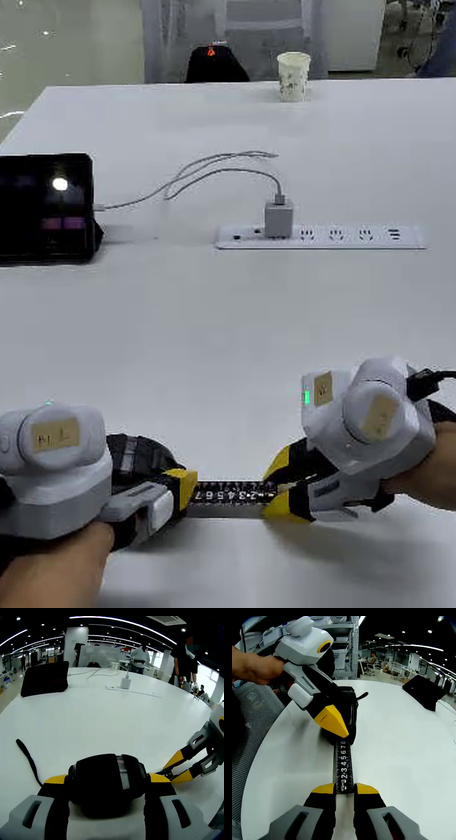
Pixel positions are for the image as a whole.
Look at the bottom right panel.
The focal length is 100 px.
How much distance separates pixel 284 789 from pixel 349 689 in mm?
195

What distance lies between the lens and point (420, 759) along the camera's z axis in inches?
5.80

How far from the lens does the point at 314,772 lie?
0.137 meters

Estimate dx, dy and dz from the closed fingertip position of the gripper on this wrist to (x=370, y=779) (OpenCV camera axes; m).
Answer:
(0.033, 0.006, 0.008)

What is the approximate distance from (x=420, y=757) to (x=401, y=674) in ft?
15.633

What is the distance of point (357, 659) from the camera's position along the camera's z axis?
0.776 metres

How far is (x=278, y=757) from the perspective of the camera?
15.3 cm

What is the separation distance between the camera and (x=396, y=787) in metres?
0.116

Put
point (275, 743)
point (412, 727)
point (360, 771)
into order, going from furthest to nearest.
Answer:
point (412, 727) > point (275, 743) > point (360, 771)

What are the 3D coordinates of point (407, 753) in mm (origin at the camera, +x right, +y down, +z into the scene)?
(124, 48, 161)

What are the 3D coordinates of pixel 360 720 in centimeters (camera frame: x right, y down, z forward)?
(3.9, -1.8, 23.2)

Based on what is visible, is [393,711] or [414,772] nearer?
[414,772]

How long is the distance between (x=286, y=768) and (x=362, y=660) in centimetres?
440.9

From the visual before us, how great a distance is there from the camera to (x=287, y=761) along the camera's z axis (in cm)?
14.8

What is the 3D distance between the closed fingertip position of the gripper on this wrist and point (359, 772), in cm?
2.4

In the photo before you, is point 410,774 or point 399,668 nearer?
point 410,774

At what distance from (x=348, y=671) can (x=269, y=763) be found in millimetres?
1100

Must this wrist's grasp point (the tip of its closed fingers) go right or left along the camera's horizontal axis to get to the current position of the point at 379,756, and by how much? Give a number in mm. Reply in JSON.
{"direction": "right", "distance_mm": 55}

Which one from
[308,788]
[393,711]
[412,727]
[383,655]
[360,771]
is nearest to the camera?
[308,788]

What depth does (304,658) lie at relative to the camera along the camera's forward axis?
0.346ft

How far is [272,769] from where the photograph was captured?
133 mm

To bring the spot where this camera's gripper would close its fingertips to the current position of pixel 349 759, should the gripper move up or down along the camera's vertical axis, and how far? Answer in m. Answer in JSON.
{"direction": "up", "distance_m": 0.027}

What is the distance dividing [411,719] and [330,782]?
0.267m

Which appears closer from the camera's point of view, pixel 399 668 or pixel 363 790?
pixel 363 790

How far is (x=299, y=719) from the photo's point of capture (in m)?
0.237

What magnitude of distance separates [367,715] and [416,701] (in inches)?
12.03

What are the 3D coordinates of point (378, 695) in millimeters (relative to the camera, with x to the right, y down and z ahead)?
(133, -127, 350)
